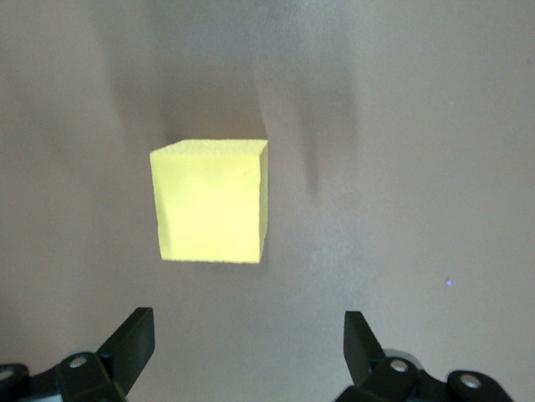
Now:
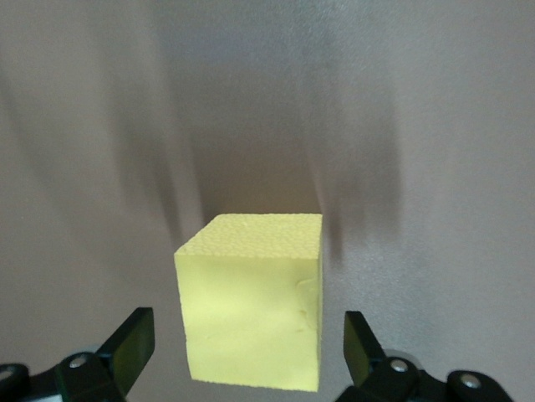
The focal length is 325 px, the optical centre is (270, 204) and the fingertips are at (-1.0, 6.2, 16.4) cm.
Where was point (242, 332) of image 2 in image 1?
[202, 216]
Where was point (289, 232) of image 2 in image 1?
[240, 146]
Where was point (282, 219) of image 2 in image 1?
[235, 141]
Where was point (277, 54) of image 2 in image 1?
[234, 4]
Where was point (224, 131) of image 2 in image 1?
[190, 68]
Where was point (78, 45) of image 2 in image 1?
out of view
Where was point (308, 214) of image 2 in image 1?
[256, 140]
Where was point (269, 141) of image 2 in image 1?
[226, 77]
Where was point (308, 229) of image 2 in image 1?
[256, 145]
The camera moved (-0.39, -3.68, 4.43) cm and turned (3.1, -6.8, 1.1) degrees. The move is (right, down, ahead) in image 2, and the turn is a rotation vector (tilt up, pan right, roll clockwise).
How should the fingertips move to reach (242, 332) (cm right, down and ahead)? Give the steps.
Same point in image 1: (202, 216)
Lens distortion: small
With the camera's turn undone = (202, 216) rotated by (-3.1, 6.8, -1.1) degrees = (242, 234)
Shift in y = 234 - 332 = -98 px
Pixels from centre = 234 - 204 = 30 px
Depth = (focal length · move down - pixels from centre · move ahead) / shift = (325 · (-3.68) - 30 · 4.43) / (-98) = (-1196 - 132.9) / (-98) = -1328.9 / (-98) = 13.6 cm
Right of the camera = (x - centre x) · depth / focal length = (242 - 270) · 13.6 / 325 = -1.2 cm
Down from the camera = (y - centre y) · depth / focal length = (332 - 204) · 13.6 / 325 = 5.4 cm
From the fingertips = (right, down, depth) - fingertips = (-1.2, 5.4, 13.6) - (-1.0, 6.2, 16.4) = (-0.2, -0.8, -2.8) cm
Would closing now pinch that exact spot? maybe
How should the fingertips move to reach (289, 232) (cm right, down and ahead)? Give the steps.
Same point in image 1: (240, 146)
Lens distortion: small
With the camera's turn undone = (240, 146) rotated by (-3.1, 6.8, -1.1) degrees = (278, 164)
Shift in y = 164 - 232 = -68 px
Pixels from centre = 164 - 204 = -40 px
Depth = (focal length · move down - pixels from centre · move ahead) / shift = (325 · (-3.68) - (-40) · 4.43) / (-68) = (-1196 - (-177.2)) / (-68) = -1018.8 / (-68) = 15.0 cm
Right of the camera = (x - centre x) · depth / focal length = (289 - 270) · 15.0 / 325 = 0.9 cm
Down from the camera = (y - centre y) · depth / focal length = (232 - 204) · 15.0 / 325 = 1.3 cm
From the fingertips = (right, down, depth) - fingertips = (0.9, 1.3, 15.0) - (-1.0, 6.2, 16.4) = (1.9, -4.9, -1.4) cm
Would closing now pinch that exact spot? no
